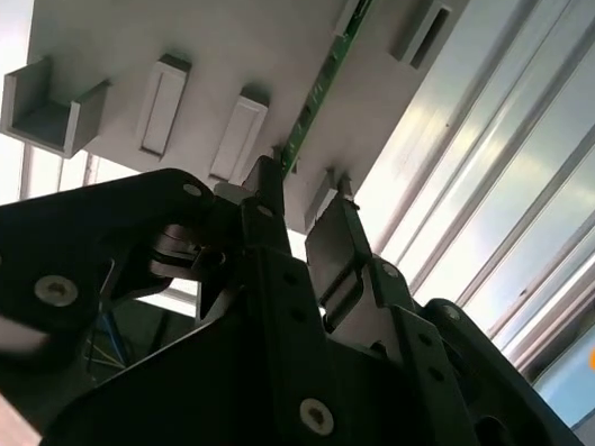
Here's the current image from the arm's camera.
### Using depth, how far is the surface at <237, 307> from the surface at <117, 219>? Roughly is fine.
3cm

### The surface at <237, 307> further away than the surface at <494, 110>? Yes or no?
No

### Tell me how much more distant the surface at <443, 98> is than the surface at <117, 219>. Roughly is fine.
17cm

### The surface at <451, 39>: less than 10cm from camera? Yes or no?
No

